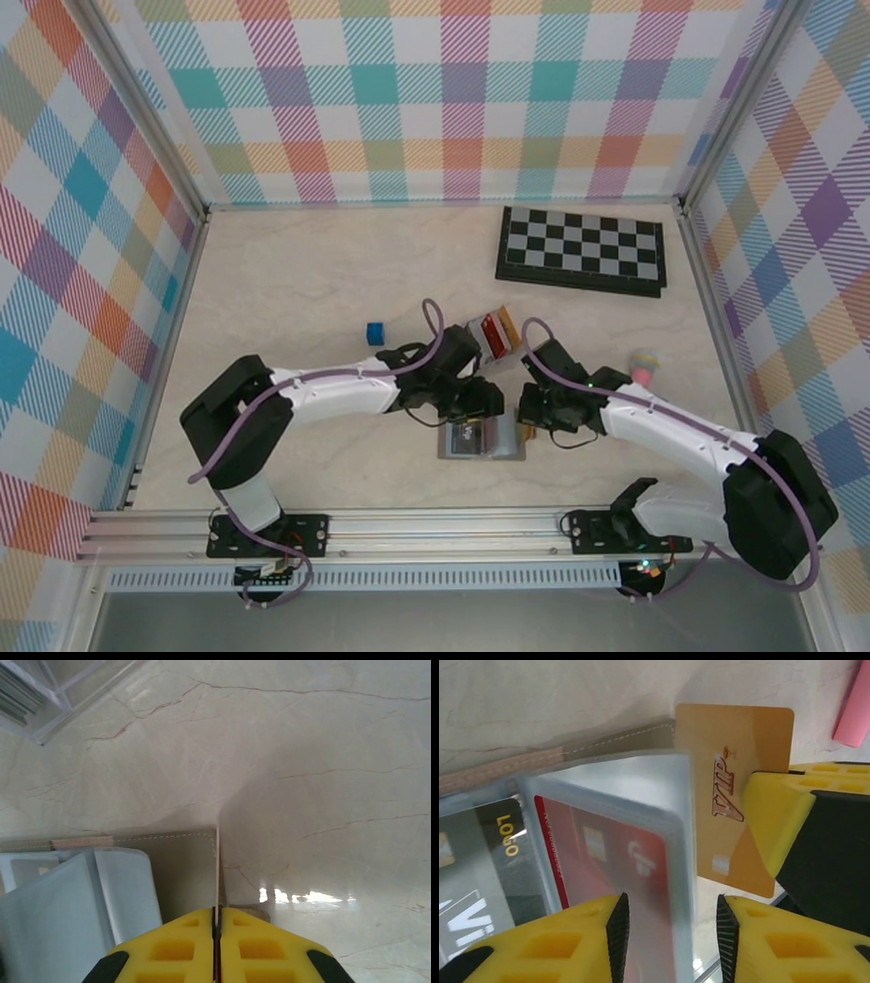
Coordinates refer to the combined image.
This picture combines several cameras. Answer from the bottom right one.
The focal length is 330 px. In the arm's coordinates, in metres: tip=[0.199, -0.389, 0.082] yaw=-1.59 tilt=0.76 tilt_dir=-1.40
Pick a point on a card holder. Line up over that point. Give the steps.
Card holder: at (608, 741)
Spot straight below the gripper: (595, 856)
Offset right in the image ≈ 0.020 m
Offset up in the image ≈ 0.037 m
Image right, in the arm's axes = (cos(yaw), sin(yaw)) = (cos(-1.59), sin(-1.59)) = (-0.019, -1.000)
Image up, in the arm's axes = (-sin(yaw), cos(yaw)) = (1.000, -0.019)
Move = offset right * image right + offset up * image up = 0.020 * (-0.019, -1.000) + 0.037 * (1.000, -0.019) = (0.037, -0.021) m
New position = tip + move = (0.199, -0.389) + (0.037, -0.021) = (0.236, -0.410) m
Distance to move = sqrt(0.037^2 + (-0.021)^2) = 0.043 m
Lined up to begin with (within 0.02 m)? 0.043 >= 0.02, so no
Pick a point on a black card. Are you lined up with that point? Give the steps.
Black card: at (465, 861)
Spot straight below the gripper: (595, 856)
Offset right in the image ≈ -0.038 m
Offset up in the image ≈ 0.006 m
Image right, in the arm's axes = (cos(yaw), sin(yaw)) = (cos(-1.59), sin(-1.59)) = (-0.019, -1.000)
Image up, in the arm's axes = (-sin(yaw), cos(yaw)) = (1.000, -0.019)
Move = offset right * image right + offset up * image up = -0.038 * (-0.019, -1.000) + 0.006 * (1.000, -0.019) = (0.007, 0.038) m
New position = tip + move = (0.199, -0.389) + (0.007, 0.038) = (0.206, -0.351) m
Distance to move = sqrt(0.007^2 + 0.038^2) = 0.039 m
Lined up (within 0.02 m)? 0.039 >= 0.02, so no
